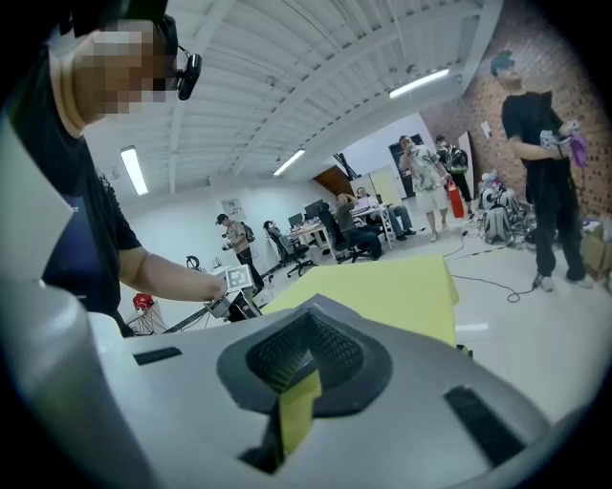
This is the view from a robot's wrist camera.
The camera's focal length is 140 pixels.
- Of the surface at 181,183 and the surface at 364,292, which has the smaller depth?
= surface at 364,292
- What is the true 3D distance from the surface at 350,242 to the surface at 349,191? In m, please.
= 4.31
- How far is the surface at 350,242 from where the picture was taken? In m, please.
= 2.02
